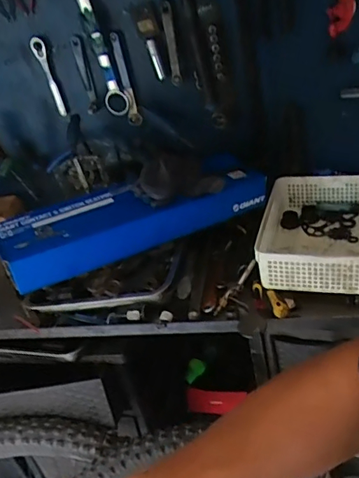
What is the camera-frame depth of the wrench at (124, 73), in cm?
105.0
